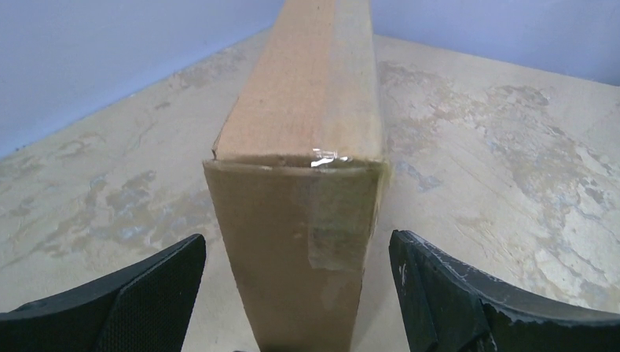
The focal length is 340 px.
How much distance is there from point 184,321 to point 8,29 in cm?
49.4

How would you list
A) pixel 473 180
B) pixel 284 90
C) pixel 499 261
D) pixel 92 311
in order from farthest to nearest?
1. pixel 473 180
2. pixel 499 261
3. pixel 284 90
4. pixel 92 311

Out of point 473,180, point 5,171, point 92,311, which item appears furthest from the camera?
point 5,171

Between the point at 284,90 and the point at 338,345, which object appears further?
the point at 338,345

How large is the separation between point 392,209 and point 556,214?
160mm

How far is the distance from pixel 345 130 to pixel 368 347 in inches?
7.24

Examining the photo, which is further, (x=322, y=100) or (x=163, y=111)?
(x=163, y=111)

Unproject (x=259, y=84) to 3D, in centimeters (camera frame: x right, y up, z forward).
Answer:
(-2.2, 4.0, 15.1)

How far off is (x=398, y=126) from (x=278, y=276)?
0.33 metres

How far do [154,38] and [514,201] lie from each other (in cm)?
58.0

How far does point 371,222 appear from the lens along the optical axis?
12.7cm

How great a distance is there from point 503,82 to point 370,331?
451 millimetres

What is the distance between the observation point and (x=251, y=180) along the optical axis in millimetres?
118

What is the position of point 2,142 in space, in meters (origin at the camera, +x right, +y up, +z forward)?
(-0.399, 0.043, 0.448)

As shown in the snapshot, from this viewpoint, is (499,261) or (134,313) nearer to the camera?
(134,313)

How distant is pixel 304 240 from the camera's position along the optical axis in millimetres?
136

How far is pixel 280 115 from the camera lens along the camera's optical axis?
131mm

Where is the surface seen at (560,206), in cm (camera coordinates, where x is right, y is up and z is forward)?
(25.1, -3.1, 32.7)

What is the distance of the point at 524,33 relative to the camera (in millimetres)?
568

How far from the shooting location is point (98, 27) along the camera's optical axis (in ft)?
1.63

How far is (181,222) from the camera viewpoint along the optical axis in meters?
0.33

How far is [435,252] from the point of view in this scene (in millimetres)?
116

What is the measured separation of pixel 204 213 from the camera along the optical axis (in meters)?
0.34
